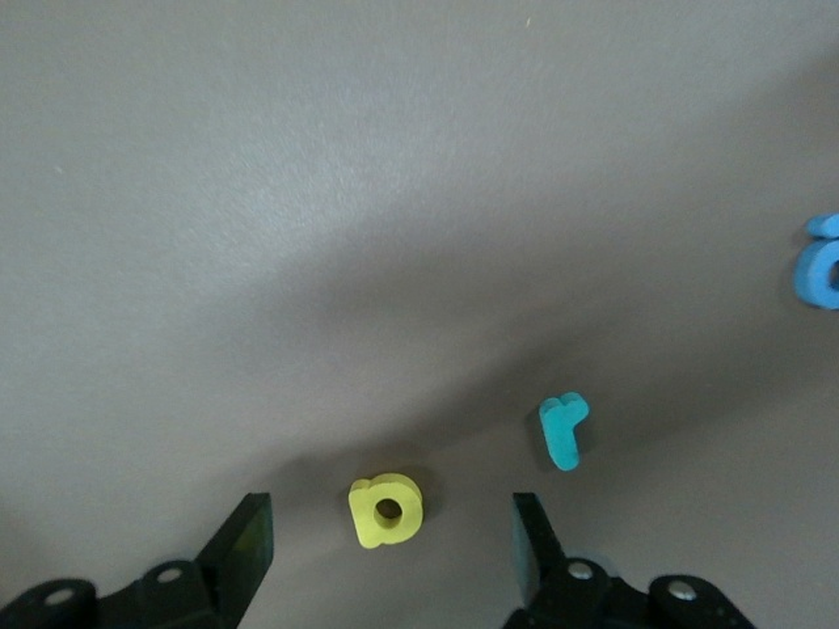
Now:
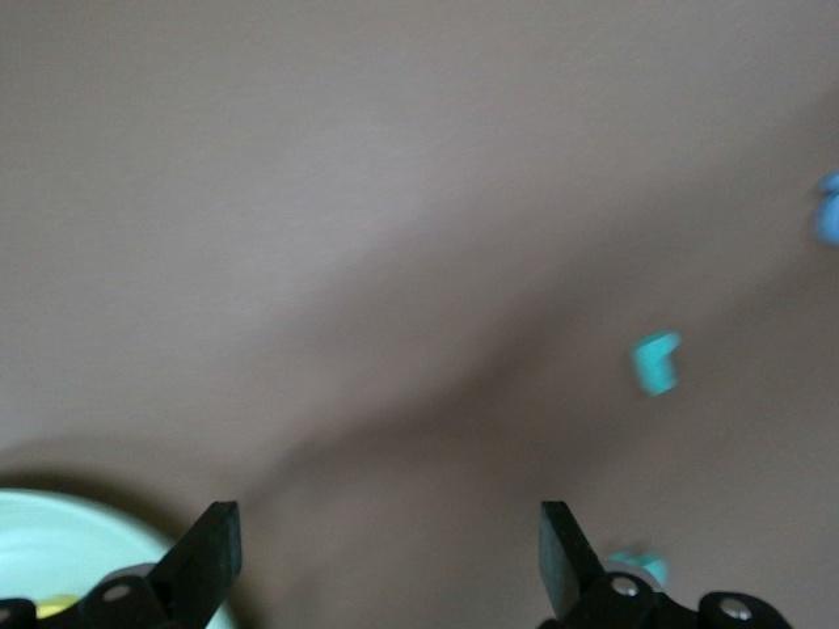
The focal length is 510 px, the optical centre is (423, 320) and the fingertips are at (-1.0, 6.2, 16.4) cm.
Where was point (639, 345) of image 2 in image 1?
[547, 407]
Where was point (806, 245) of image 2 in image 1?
[779, 305]
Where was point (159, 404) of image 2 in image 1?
out of view
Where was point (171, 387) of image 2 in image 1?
out of view
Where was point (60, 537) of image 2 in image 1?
out of view
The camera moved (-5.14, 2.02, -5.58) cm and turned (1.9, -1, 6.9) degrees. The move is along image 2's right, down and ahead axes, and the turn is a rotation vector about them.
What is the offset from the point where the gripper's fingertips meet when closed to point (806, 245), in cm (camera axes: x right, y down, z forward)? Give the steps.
Match in image 1: (779, 305)
Lens distortion: small
Corrected for the turn = (779, 305) rotated by (-1.9, 1, -6.9) degrees = (788, 278)
Shift in y = 278 − 245 = 33 px
Pixels from centre = 278 − 320 = -42 px
Depth = (focal length × move down − pixels from centre × move ahead) / shift = (510 × 2.02 − (-42) × (-5.58)) / 33 = (1030.2 − 234.36) / 33 = 795.84 / 33 = 24.1 cm
Right of the camera ≈ 18.4 cm
Down from the camera ≈ -3.6 cm
Offset = (right, down, depth) − fingertips = (18.4, -3.6, 24.1) − (-1.0, 6.2, 16.4) = (19.4, -9.8, 7.7) cm
Between the fingers? no
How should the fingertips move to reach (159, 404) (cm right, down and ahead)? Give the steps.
Match in image 1: out of view, so can't triangulate
Depth ≈ 23.0 cm
Right of the camera = (x − centre x) × depth / focal length = (159 − 423) × 23.0 / 510 = -11.9 cm
Down from the camera = (y − centre y) × depth / focal length = (404 − 320) × 23.0 / 510 = 3.8 cm
Offset = (right, down, depth) − fingertips = (-11.9, 3.8, 23.0) − (-1.0, 6.2, 16.4) = (-10.9, -2.4, 6.6) cm
Between the fingers? no
